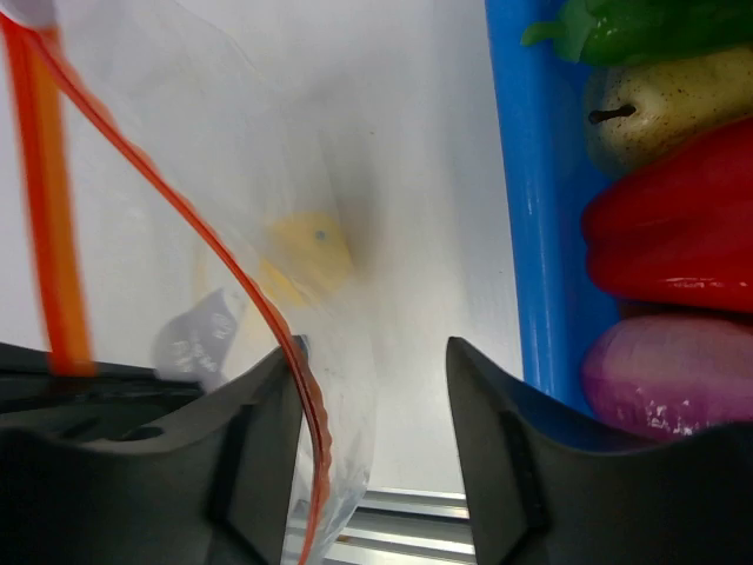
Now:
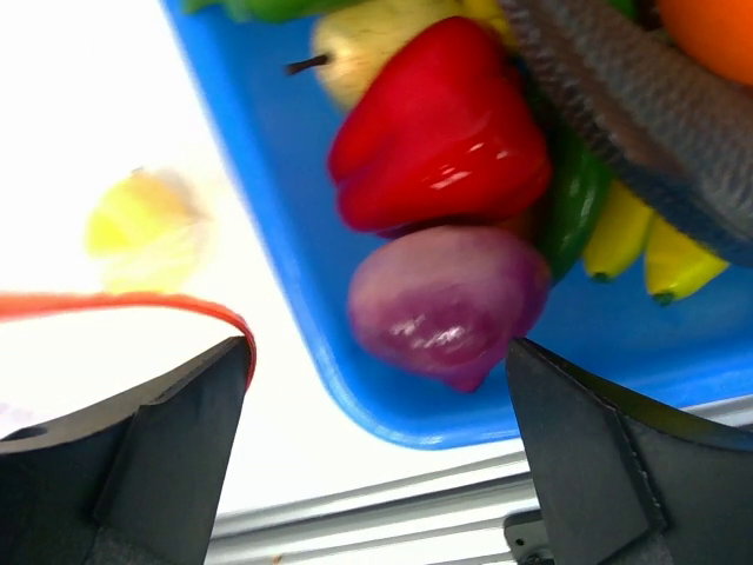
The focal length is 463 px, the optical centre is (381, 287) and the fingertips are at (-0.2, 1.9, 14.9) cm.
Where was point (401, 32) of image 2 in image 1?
[716, 99]
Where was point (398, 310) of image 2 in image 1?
[674, 396]
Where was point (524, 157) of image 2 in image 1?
out of view
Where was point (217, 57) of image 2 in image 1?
[536, 94]
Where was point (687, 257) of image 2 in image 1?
out of view
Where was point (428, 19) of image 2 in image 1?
[745, 90]
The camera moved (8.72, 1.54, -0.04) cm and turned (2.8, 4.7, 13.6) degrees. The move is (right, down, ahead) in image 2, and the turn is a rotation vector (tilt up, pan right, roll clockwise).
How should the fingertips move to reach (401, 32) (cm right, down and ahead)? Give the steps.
Same point in image 1: (716, 99)
Lens distortion: small
Without the rotation = (716, 99) rotated by (-2.8, -4.7, -13.6) degrees = (609, 69)
Disparity in x = 609 - 401 = 208 px
Pixels from centre = 609 - 381 = 228 px
Depth = (focal length * move right - pixels from centre * move ahead) / disparity = (463 * 8.72 - 228 * (-0.04)) / 208 = (4037.36 - (-9.12)) / 208 = 4046.48 / 208 = 19.5 cm
Right of the camera ~ 0.9 cm
Down from the camera ~ -10.9 cm
Offset = (right, down, depth) - fingertips = (0.9, -10.9, 19.5) - (-0.2, 1.9, 14.9) = (1.1, -12.8, 4.6) cm
Would the fingertips close on that exact spot? no
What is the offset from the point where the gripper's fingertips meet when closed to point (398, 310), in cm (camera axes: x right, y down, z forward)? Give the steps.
Same point in image 1: (674, 396)
Lens distortion: small
Without the rotation = (674, 396) rotated by (-2.8, -4.7, -13.6) degrees = (645, 349)
Disparity in x = 645 - 398 = 247 px
Pixels from centre = 645 - 381 = 264 px
Depth = (focal length * move right - pixels from centre * move ahead) / disparity = (463 * 8.72 - 264 * (-0.04)) / 247 = (4037.36 - (-10.56)) / 247 = 4047.92 / 247 = 16.4 cm
Right of the camera = (x - centre x) * depth / focal length = (398 - 381) * 16.4 / 463 = 0.6 cm
Down from the camera = (y - centre y) * depth / focal length = (310 - 287) * 16.4 / 463 = 0.8 cm
Offset = (right, down, depth) - fingertips = (0.6, 0.8, 16.4) - (-0.2, 1.9, 14.9) = (0.8, -1.1, 1.5) cm
Would the fingertips close on that exact spot? no
